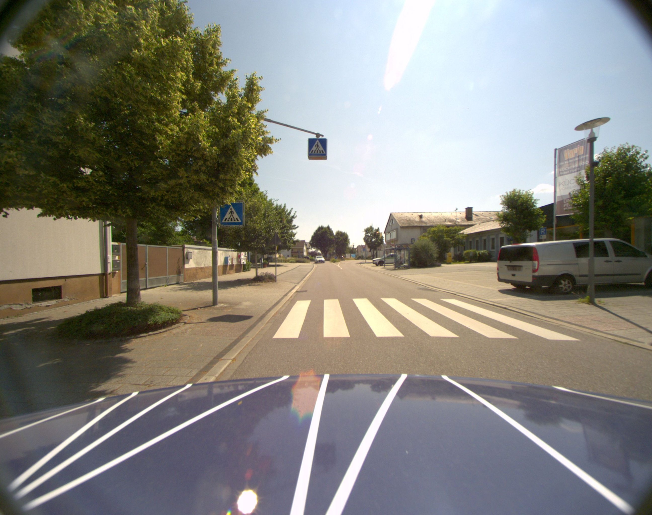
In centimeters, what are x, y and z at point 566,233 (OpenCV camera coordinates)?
(1786, -196, 1707)

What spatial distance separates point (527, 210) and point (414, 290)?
1022 centimetres

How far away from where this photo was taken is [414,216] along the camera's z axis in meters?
51.1

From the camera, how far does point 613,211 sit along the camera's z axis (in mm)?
9359

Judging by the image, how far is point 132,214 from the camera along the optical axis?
172 inches

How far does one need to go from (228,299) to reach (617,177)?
16.2 meters

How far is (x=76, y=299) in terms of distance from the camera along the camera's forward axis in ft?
22.1

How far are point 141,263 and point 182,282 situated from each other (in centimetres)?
277

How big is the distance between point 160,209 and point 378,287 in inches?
381

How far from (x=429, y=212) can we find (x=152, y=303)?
55380 mm

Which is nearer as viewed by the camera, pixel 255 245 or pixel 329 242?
pixel 255 245

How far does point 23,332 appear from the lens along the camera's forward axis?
15.9 ft

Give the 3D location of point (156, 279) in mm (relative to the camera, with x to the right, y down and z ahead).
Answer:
(-7544, 832, 10134)

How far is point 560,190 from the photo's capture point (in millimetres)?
12214

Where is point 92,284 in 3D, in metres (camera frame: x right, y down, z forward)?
(-7.41, 0.78, 7.22)

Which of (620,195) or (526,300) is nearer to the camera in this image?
(526,300)

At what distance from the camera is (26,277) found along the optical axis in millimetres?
5630

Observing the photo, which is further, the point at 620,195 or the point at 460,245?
the point at 460,245

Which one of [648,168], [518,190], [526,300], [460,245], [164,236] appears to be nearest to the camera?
[526,300]

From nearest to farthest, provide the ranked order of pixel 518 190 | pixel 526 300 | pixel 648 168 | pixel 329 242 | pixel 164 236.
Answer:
pixel 526 300, pixel 648 168, pixel 164 236, pixel 518 190, pixel 329 242

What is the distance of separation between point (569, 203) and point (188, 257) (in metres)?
20.2

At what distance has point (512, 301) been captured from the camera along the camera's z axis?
313 inches

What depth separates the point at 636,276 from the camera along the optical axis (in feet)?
25.7
